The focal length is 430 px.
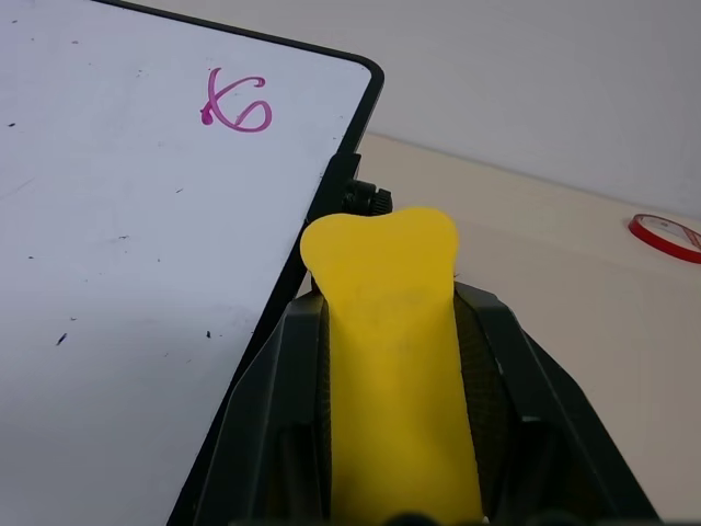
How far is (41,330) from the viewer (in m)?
0.11

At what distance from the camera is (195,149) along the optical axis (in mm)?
141

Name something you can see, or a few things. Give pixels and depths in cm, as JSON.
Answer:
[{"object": "black knob", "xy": [367, 199], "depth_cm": 14.0}]

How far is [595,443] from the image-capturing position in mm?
60

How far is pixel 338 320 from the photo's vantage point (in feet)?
0.30

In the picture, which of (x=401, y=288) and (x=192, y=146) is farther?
(x=192, y=146)

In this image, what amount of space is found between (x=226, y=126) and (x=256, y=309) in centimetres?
6.9

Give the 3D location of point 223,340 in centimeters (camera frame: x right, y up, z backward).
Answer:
(-3.1, -2.0, -11.1)

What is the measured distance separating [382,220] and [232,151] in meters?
0.06

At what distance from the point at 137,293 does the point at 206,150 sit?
5.2 cm

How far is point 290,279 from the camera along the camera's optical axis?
0.12m

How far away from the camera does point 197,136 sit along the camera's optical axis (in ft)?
0.47

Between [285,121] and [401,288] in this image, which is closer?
[401,288]

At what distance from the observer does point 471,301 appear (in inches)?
3.48

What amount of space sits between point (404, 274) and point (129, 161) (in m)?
0.10

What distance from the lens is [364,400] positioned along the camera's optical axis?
85mm

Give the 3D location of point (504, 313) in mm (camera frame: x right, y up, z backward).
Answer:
(30, -10, -82)
